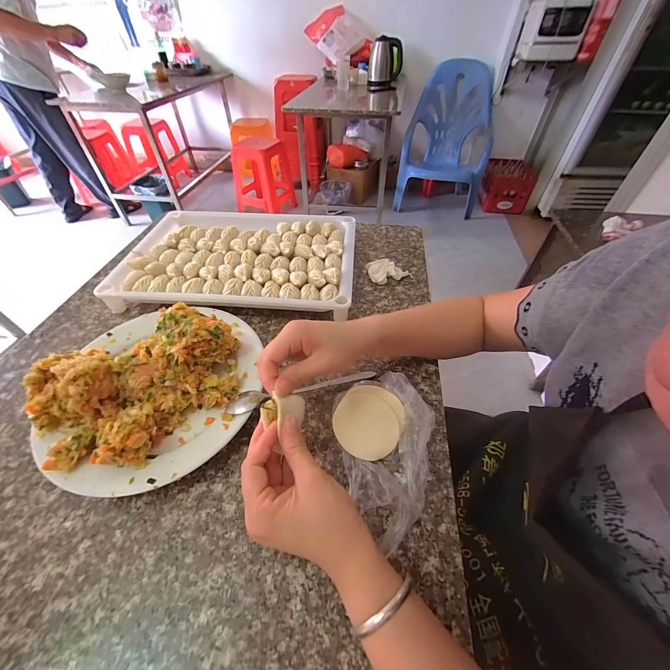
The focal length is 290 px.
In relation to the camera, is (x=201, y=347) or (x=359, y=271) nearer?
(x=201, y=347)

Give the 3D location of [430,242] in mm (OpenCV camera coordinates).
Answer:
(627, -611, 1931)

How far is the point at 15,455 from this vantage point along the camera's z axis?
31.9 centimetres

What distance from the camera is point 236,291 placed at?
1.450ft

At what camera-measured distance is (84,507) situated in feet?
0.942

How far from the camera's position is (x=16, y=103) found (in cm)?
164.8

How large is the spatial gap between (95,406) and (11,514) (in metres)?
0.120

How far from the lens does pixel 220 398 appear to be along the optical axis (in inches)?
13.39

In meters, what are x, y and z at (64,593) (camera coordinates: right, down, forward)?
(-0.227, 0.216, 0.245)

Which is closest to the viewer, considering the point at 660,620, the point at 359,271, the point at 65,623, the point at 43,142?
the point at 660,620

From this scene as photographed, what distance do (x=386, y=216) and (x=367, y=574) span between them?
224.6 centimetres

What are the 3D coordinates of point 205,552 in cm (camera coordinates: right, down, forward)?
(-11.7, 19.6, 26.3)

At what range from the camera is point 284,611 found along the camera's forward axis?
238 millimetres

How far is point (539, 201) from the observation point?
7.060 ft

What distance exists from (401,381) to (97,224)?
2.724m

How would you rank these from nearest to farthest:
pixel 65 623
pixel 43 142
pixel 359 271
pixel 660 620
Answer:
pixel 660 620 < pixel 65 623 < pixel 359 271 < pixel 43 142

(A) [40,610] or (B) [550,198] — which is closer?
(A) [40,610]

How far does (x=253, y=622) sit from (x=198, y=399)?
20.7 cm

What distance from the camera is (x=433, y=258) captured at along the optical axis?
5.956ft

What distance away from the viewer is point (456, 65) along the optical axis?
1993 millimetres

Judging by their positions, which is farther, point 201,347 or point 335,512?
point 201,347

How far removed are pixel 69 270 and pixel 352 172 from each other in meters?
2.240

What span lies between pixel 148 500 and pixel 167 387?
111 millimetres
